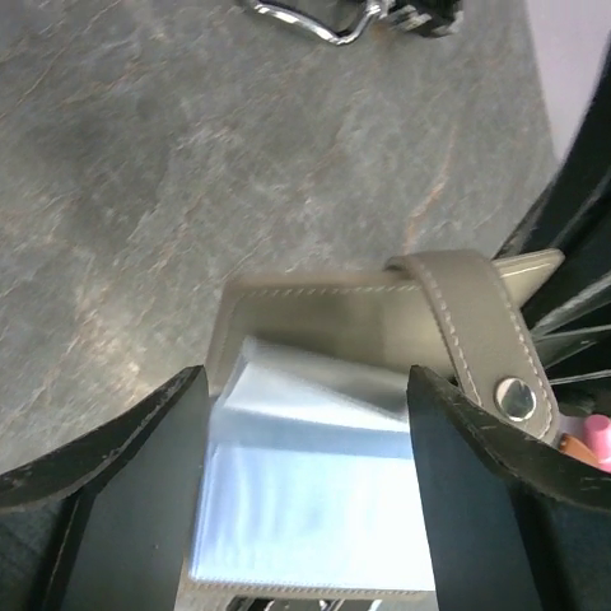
How far would the fingers have to move in a straight line to touch the sleeves @ [313, 484] in inches? Round it.
Answer:
2 inches.
